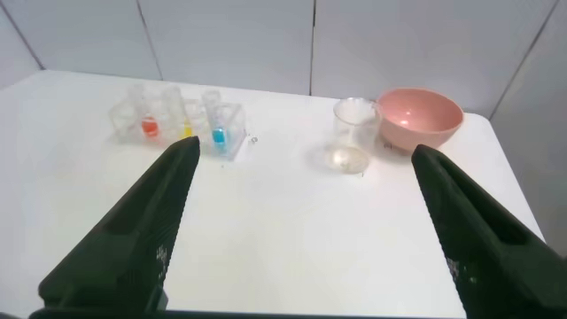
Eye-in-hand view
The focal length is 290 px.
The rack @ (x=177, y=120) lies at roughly 564 millimeters from the camera.
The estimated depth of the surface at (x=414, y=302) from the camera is 348 millimeters.
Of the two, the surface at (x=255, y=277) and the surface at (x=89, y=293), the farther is the surface at (x=255, y=277).
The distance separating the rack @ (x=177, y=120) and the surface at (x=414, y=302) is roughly 495 millimeters.
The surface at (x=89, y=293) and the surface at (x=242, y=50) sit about 655 millimeters from each other.
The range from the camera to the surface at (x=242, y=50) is 652 millimeters.
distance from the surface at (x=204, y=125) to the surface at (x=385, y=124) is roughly 341 millimeters
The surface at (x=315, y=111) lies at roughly 638 millimeters from the camera.
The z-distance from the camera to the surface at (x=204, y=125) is 569 millimeters.
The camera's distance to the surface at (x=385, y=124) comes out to 500 millimeters.
